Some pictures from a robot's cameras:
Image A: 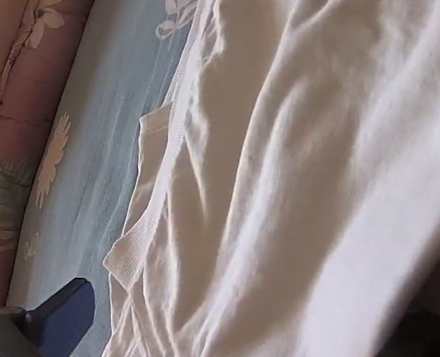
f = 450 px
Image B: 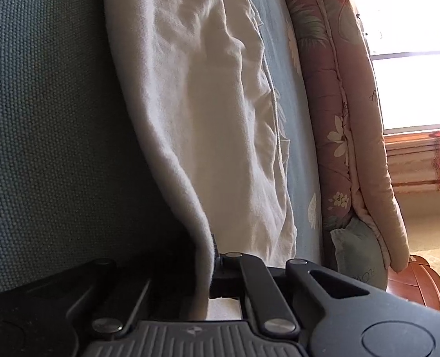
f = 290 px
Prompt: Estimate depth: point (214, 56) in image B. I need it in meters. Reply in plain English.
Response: In camera coordinates, point (214, 56) in image B has a depth of 0.153m.

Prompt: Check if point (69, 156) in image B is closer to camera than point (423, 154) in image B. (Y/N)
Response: Y

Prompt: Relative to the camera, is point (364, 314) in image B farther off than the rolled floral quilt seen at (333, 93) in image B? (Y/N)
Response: N

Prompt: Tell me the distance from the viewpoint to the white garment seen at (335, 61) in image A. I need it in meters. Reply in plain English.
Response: The white garment seen at (335, 61) in image A is at a depth of 0.171m.

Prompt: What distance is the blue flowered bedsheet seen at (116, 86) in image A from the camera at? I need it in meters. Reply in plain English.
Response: The camera is separated from the blue flowered bedsheet seen at (116, 86) in image A by 0.460m.

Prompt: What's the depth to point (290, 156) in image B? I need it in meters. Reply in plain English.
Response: Looking through the camera, point (290, 156) in image B is about 0.402m away.

